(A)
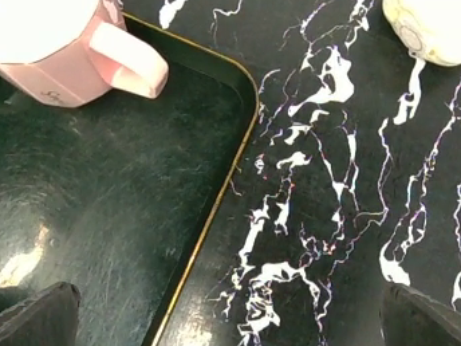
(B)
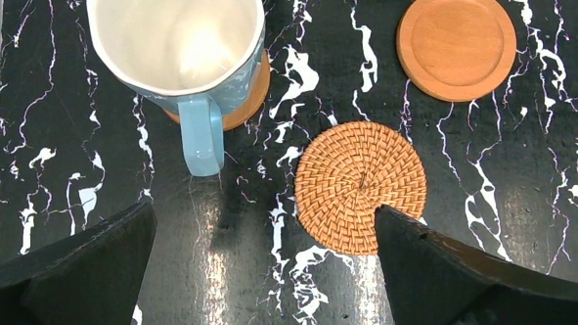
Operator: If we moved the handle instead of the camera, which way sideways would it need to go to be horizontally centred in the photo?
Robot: right
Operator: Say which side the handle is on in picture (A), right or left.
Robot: left
